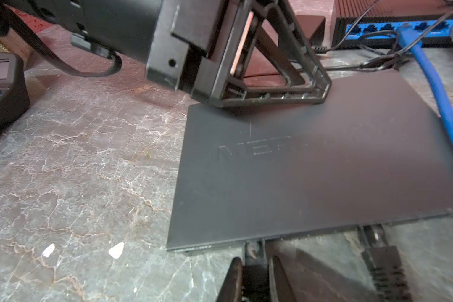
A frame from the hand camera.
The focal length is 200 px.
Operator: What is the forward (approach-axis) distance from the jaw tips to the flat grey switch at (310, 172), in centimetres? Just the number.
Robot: 3.4
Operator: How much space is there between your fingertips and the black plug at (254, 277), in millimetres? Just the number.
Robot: 9
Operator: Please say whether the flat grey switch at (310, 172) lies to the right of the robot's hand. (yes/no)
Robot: Yes
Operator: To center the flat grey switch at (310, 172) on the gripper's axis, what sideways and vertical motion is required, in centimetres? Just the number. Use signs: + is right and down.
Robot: (3.4, -2.8)
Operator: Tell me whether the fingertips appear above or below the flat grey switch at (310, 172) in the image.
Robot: Below
